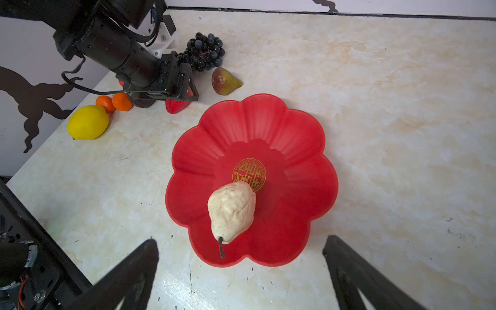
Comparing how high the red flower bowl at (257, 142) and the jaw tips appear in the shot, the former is higher.
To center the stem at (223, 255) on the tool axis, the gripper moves 0.022 metres left and 0.094 metres down.
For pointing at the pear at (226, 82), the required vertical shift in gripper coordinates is up.
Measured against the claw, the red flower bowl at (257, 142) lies right.
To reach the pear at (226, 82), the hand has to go left.
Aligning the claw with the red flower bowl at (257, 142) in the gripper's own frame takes 0.027 metres right and 0.049 metres down.
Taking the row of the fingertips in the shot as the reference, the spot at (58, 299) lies below it.
